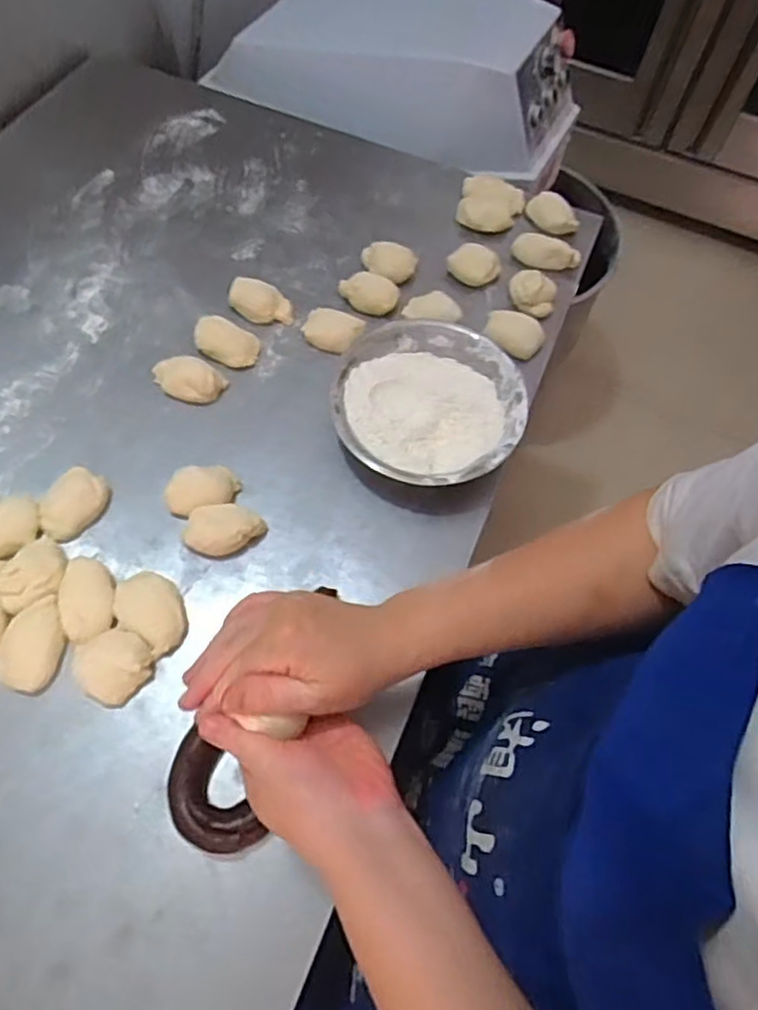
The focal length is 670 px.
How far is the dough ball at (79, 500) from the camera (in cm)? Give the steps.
Endpoints: (101, 476), (44, 535)
True span ≈ 7.6 cm
Span in pixels = sqrt((101 - 44)^2 + (535 - 476)^2) = 82 px
Depth = focal length * true span / span in pixels = 670 * 7.6 / 82 = 62.1 cm
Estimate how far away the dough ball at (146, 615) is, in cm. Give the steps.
Endpoints: (156, 573), (156, 659)
True span ≈ 7.4 cm
Span in pixels = 659 - 573 = 86 px
Depth = focal length * true span / span in pixels = 670 * 7.4 / 86 = 57.7 cm
